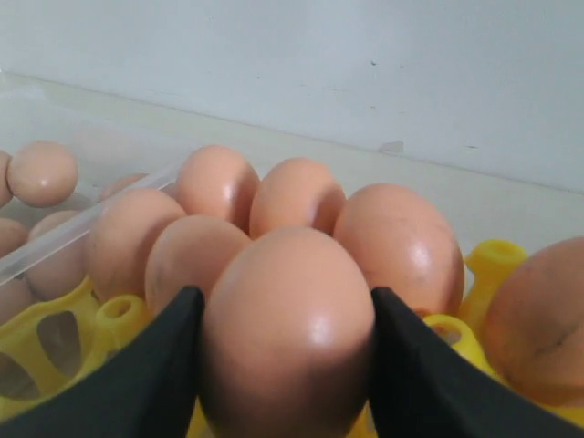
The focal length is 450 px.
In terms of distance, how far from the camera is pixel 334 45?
322 millimetres

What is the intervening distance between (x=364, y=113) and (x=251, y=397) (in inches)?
10.71

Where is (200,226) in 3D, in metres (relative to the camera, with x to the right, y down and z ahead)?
(-0.033, 0.010, 0.166)

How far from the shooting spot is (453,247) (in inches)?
6.30

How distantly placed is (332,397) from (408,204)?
0.09m

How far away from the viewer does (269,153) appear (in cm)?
36.5

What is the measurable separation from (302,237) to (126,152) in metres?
0.24

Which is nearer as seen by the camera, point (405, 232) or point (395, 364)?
point (395, 364)

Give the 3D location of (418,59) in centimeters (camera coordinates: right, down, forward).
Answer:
(8.1, -8.9, 28.7)

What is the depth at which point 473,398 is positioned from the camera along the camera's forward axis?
2.77 inches

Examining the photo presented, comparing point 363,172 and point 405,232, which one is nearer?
point 405,232

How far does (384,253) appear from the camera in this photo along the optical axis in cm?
15.3

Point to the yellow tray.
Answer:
[55, 338]

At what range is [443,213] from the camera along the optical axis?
0.26 metres

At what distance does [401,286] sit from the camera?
5.91 inches

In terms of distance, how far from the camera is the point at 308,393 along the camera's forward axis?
0.293 feet

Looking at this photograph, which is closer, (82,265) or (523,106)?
(82,265)

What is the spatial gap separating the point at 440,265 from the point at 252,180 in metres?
0.10
